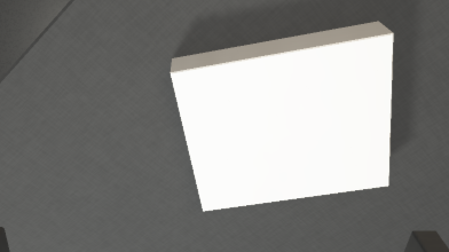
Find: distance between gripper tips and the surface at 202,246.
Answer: About 0.295 meters straight-line.
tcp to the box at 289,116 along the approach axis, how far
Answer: About 0.173 meters along the axis.
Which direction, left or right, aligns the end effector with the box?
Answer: Easy: right.
